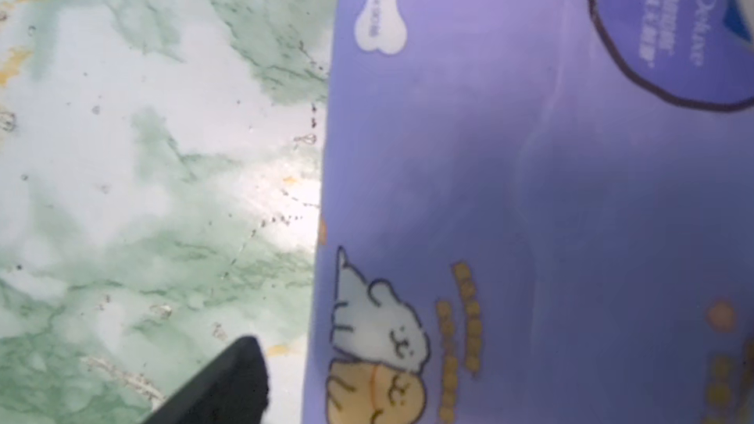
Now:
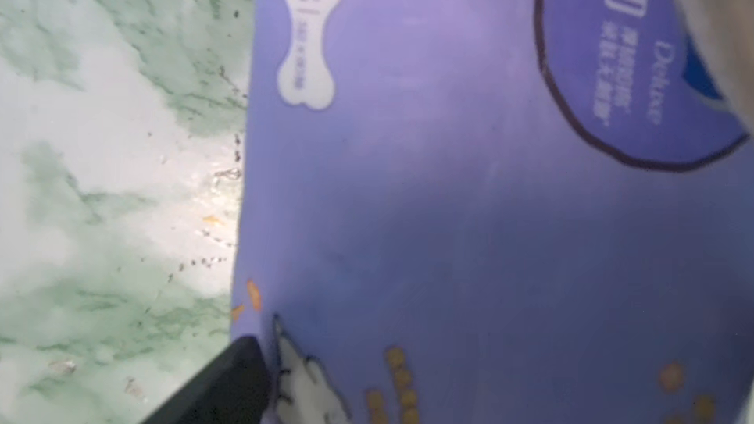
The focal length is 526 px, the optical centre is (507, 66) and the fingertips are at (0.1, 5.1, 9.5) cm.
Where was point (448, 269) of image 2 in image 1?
[507, 197]
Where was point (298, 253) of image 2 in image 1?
[371, 187]
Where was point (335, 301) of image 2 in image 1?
[403, 228]
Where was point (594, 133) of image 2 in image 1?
[640, 73]
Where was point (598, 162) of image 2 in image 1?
[644, 100]
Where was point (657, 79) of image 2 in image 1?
[699, 24]
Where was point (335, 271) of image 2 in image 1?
[404, 200]
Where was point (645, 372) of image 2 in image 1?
[691, 308]
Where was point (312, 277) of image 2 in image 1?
[383, 208]
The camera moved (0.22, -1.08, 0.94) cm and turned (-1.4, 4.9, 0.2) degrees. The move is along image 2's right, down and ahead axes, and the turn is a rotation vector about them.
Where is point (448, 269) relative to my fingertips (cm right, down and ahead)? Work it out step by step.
In image 1: (507, 197)
Lens distortion: small
With the camera's turn undone = (507, 197) rotated by (1.4, -4.9, -0.2) degrees = (462, 184)
Disparity in y = 184 - 269 = -85 px
Pixels from centre = 184 - 66 = 118 px
Depth = (focal length * move down - pixels from centre * move ahead) / disparity = (526 * (-1.08) - 118 * 0.94) / (-85) = (-568.08 - 110.92) / (-85) = -679 / (-85) = 8.0 cm
Right of the camera ~ -0.9 cm
Down from the camera ~ 2.9 cm
Offset = (right, down, depth) - fingertips = (-0.9, 2.9, 8.0) - (0.1, 5.1, 9.5) = (-1.0, -2.2, -1.5) cm
If I closed now, would that point be between the fingertips? no
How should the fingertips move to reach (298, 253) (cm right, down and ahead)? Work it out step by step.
In image 1: (371, 187)
Lens distortion: small
With the camera's turn undone = (371, 187) rotated by (1.4, -4.9, -0.2) degrees = (323, 177)
Disparity in y = 177 - 253 = -76 px
Pixels from centre = 177 - 66 = 111 px
Depth = (focal length * move down - pixels from centre * move ahead) / disparity = (526 * (-1.08) - 111 * 0.94) / (-76) = (-568.08 - 104.34) / (-76) = -672.42 / (-76) = 8.8 cm
Right of the camera ~ -3.5 cm
Down from the camera ~ 2.9 cm
Offset = (right, down, depth) - fingertips = (-3.5, 2.9, 8.8) - (0.1, 5.1, 9.5) = (-3.6, -2.2, -0.7) cm
If I closed now, would that point be between the fingertips? no
